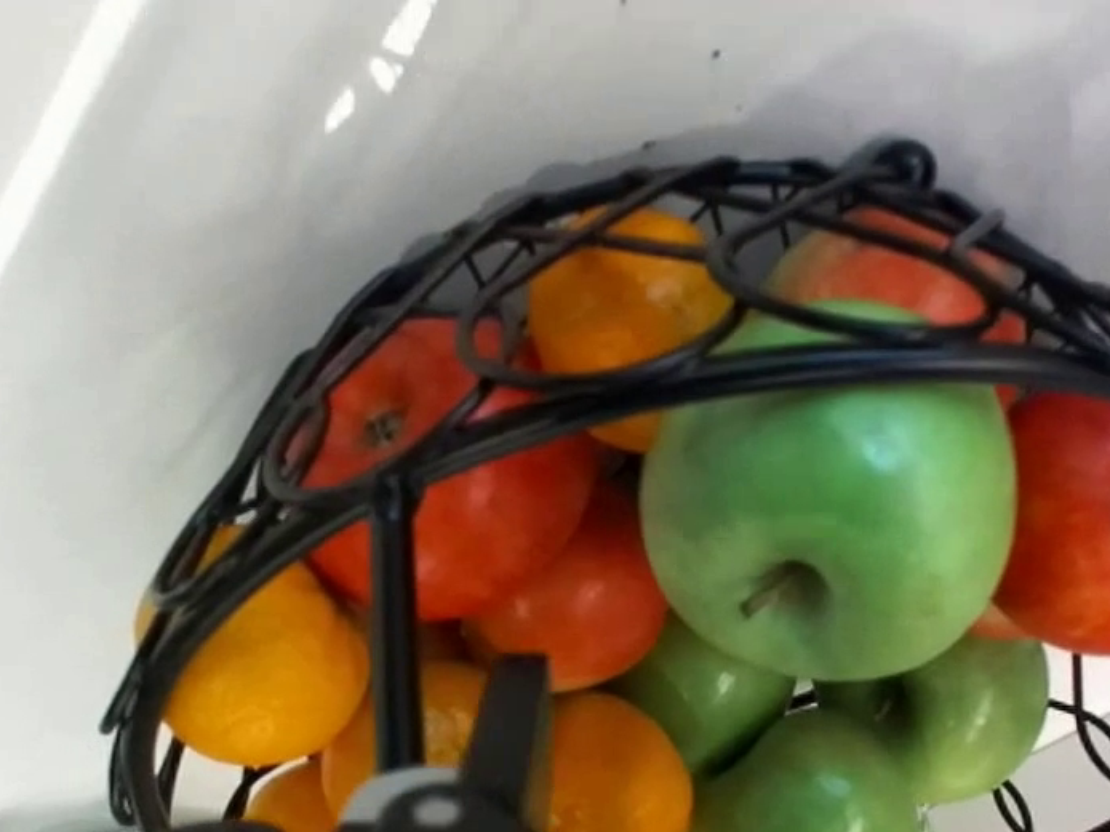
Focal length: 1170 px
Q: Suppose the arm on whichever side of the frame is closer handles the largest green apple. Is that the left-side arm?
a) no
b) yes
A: a)
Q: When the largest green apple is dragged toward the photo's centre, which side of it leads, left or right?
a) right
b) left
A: b)
